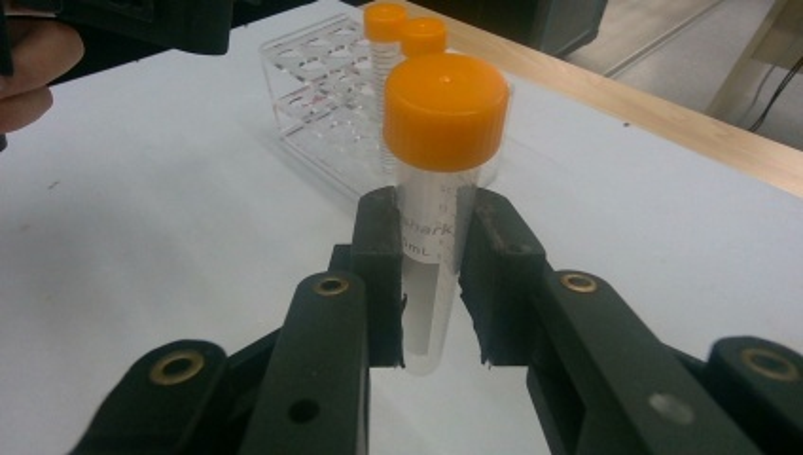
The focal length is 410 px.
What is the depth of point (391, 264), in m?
0.074
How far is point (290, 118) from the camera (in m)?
0.344
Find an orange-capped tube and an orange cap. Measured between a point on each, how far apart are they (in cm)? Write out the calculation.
Orange-capped tube: at (423, 33), depth ≈ 17.9 cm
Orange cap: at (447, 91), depth ≈ 5.8 cm
Offset in the image plane ≈ 6.6 cm
Depth offset = 17.9 - 5.8 = 12.1 cm
Distance = sqrt(offset in the image plane^2 + depth offset^2) = sqrt(6.6^2 + 12.1^2) = 13.8 cm
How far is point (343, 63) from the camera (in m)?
0.267
